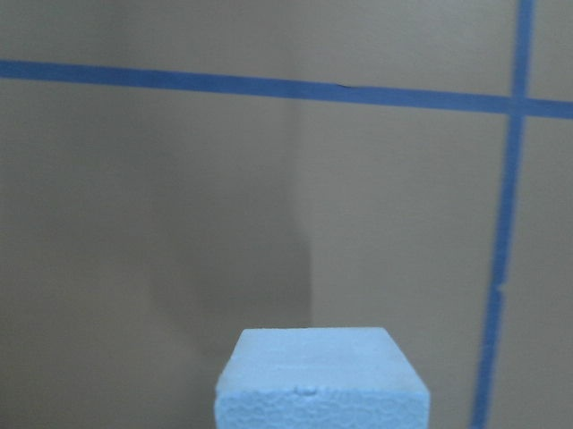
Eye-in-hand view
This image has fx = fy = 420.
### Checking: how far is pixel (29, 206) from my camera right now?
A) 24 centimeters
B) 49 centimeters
A) 24 centimeters

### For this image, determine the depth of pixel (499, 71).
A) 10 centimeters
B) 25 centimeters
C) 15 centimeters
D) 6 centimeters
B) 25 centimeters

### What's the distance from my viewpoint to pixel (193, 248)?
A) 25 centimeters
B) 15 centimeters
A) 25 centimeters

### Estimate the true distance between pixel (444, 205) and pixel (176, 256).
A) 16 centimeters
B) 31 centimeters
A) 16 centimeters

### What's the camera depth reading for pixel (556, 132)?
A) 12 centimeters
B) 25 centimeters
B) 25 centimeters

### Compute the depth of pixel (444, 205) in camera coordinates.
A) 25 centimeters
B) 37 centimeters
A) 25 centimeters

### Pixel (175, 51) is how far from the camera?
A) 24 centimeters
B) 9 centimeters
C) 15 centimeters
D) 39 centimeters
A) 24 centimeters

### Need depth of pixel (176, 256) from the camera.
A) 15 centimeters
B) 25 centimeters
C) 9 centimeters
B) 25 centimeters

